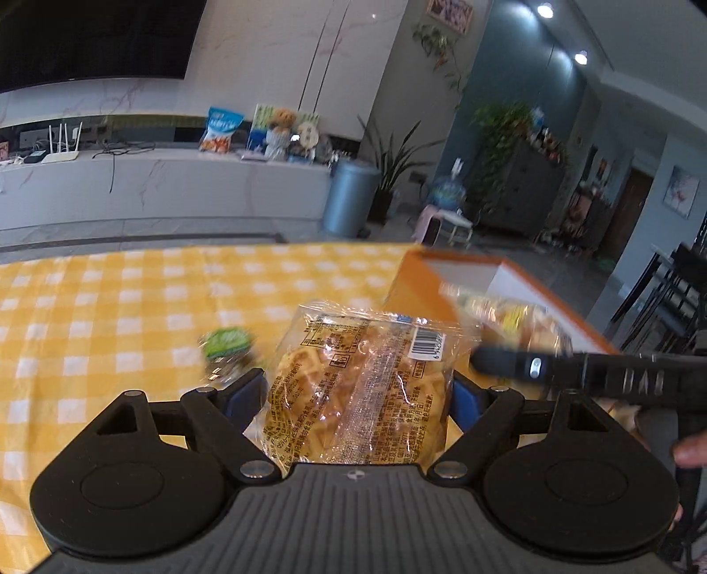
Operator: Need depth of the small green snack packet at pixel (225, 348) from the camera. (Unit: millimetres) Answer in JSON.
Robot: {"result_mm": 290}
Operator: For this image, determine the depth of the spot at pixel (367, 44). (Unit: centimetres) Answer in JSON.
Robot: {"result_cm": 165.9}
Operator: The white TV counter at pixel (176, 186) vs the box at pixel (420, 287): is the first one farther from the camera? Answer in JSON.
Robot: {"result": true}
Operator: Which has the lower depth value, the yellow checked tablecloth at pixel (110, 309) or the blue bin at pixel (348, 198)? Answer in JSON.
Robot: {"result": "yellow checked tablecloth"}
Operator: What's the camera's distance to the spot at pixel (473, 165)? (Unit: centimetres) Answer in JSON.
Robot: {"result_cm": 267.4}
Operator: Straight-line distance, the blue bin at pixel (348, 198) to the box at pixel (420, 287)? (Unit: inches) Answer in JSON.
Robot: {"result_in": 57.2}
